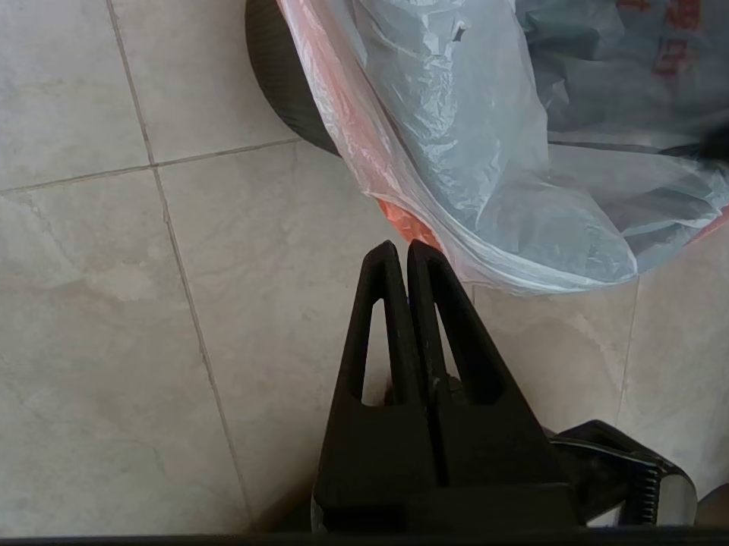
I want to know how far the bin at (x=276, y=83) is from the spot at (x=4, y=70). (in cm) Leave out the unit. 17.7
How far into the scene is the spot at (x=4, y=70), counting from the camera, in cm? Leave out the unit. 32.1
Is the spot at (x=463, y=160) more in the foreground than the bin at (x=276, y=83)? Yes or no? yes
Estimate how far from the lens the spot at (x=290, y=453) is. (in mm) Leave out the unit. 523
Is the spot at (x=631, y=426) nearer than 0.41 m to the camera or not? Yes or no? no
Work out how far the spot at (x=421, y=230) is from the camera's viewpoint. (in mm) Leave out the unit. 181
